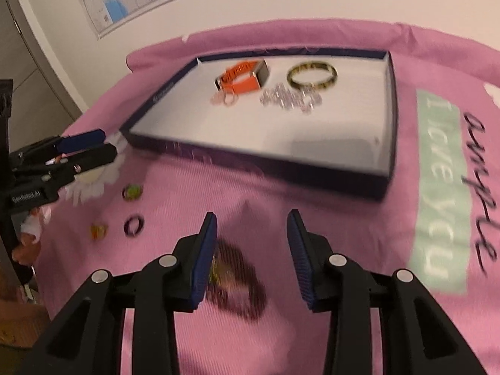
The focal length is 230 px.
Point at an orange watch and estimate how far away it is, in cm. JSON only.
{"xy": [258, 71], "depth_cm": 26.3}
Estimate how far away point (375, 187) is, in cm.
13.2
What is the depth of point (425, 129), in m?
0.166
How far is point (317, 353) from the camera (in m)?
0.091
